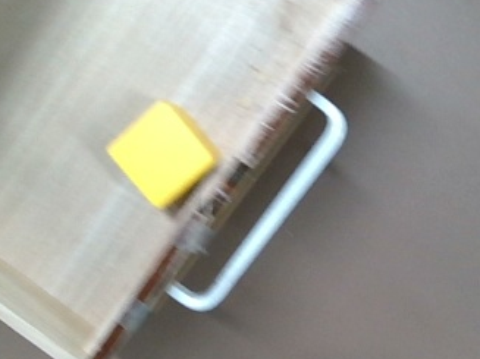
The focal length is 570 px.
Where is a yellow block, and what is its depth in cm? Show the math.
Pixel: (165, 153)
Opposite edges: (136, 120), (193, 185)
Apparent size = sqrt((193 - 136)**2 + (185 - 120)**2) = 86 px
Physical size ~ 5.3 cm
Distance = focal length * physical size / apparent size = 570 * 5.3 / 86 = 35.1 cm
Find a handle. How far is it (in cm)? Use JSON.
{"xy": [201, 302], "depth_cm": 38.3}
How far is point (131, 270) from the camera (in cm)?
41.5
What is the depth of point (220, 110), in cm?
39.7
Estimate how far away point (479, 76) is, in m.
0.479
